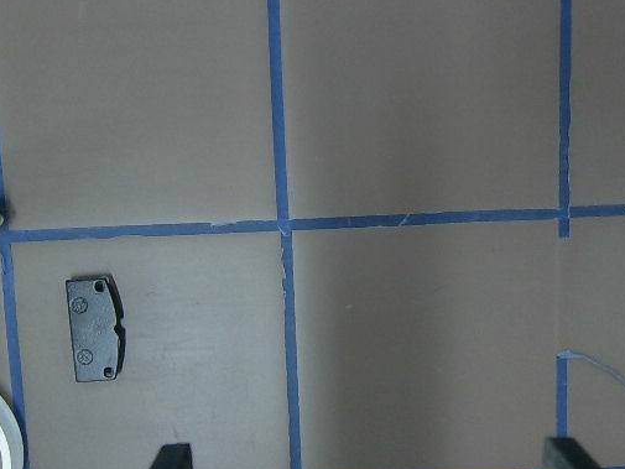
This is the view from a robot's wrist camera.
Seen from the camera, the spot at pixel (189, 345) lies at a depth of 0.500 metres.
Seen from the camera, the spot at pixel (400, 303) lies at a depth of 0.500 metres.
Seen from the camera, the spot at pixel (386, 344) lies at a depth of 0.502 metres.
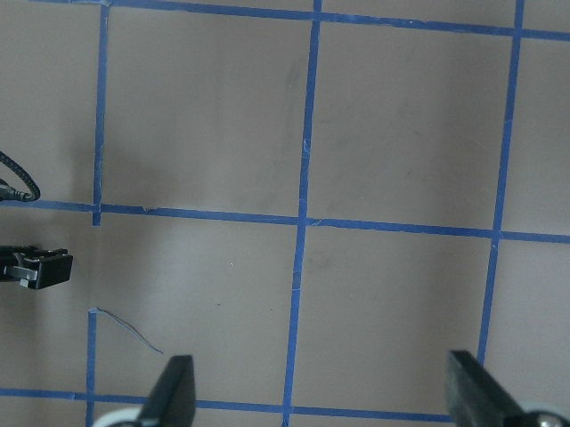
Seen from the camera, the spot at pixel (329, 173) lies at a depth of 0.495 metres.
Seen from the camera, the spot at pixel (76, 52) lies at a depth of 0.477 metres.
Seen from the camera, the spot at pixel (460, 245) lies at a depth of 0.505 metres.
